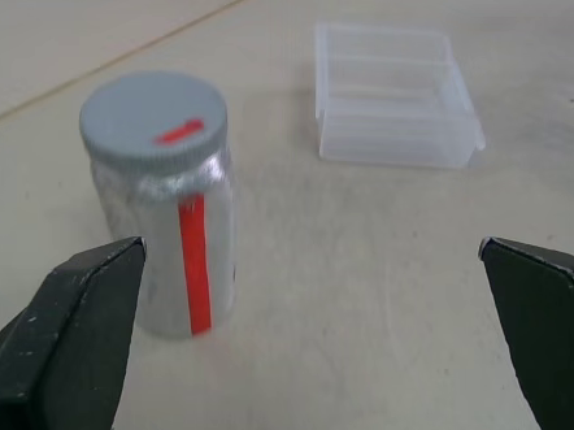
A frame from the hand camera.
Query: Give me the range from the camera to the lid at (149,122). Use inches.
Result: 6.4 in
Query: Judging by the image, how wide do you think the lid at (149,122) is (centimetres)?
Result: 4.6 cm
